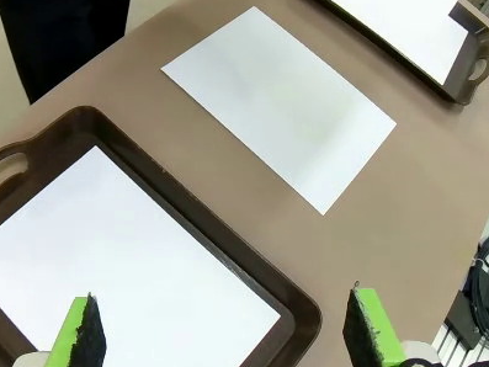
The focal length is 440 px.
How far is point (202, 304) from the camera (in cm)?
47.2
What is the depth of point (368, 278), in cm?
52.2
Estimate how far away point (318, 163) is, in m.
0.58
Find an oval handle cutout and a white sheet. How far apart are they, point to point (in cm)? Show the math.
Oval handle cutout: pixel (14, 164), depth ≈ 50.0 cm
White sheet: pixel (293, 111), depth ≈ 61.4 cm
Offset in the image plane ≈ 36.1 cm
Depth offset = 61.4 − 50.0 = 11.4 cm
Total distance = √(offset in the image plane² + depth offset²) = √(36.1² + 11.4²) = 37.9 cm
